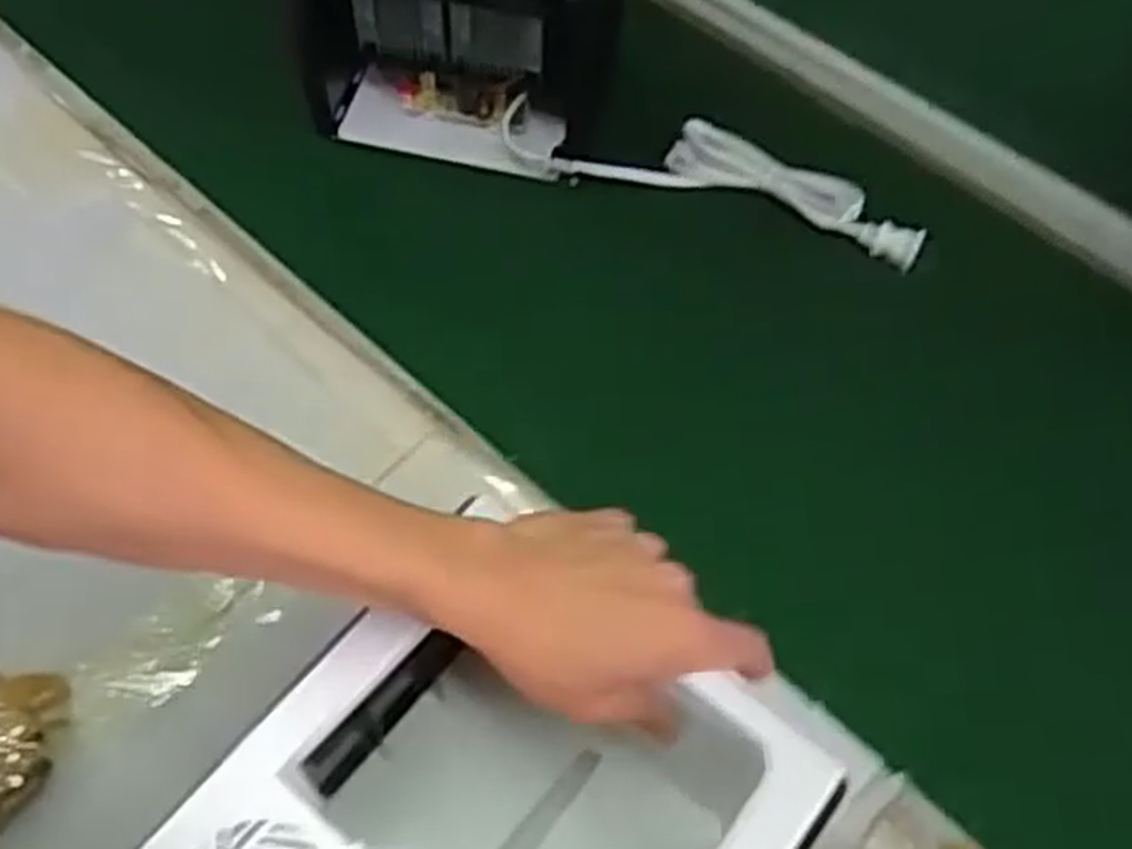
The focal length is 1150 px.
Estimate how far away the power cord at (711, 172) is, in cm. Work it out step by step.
Edge pixels: (507, 121), (922, 229)
Actual span ≈ 32.1 cm
Span in the image = √((922 − 507)² + (229 − 121)²) = 429 px
Depth = focal length × actual span ÷ span in the image = 1150 × 32.1 ÷ 429 = 86.0 cm
